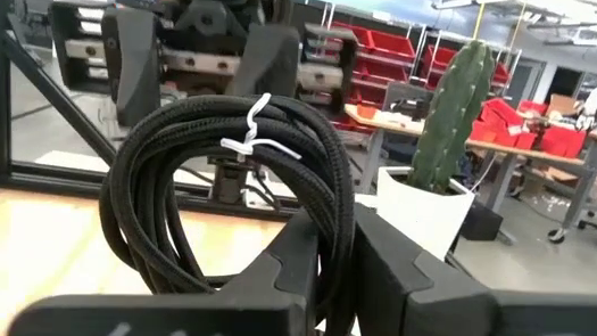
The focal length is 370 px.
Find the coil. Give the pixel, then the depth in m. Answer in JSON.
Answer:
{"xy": [325, 213], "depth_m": 0.089}

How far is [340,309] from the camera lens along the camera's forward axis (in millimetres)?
88

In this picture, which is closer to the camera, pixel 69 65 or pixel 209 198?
pixel 69 65

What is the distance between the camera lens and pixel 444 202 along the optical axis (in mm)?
504

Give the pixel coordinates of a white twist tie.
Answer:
[247,147]

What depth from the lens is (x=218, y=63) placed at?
0.22m

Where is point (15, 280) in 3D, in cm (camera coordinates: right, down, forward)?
(-30.2, 12.0, 38.5)

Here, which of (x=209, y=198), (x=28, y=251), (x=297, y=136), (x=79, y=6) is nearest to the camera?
(x=297, y=136)

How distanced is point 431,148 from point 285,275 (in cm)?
50.4

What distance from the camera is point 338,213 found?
0.285 feet

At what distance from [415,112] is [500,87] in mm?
2160

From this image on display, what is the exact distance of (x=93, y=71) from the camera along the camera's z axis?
0.22 m

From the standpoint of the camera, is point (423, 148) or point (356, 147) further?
point (356, 147)

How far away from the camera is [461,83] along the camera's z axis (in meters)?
0.50

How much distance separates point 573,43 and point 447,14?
1.66 m

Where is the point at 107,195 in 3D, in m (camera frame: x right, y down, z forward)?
(-0.053, 0.008, 0.102)

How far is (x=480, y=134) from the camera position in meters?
2.55

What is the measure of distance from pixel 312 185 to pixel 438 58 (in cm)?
455.8

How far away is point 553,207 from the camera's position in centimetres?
359.8
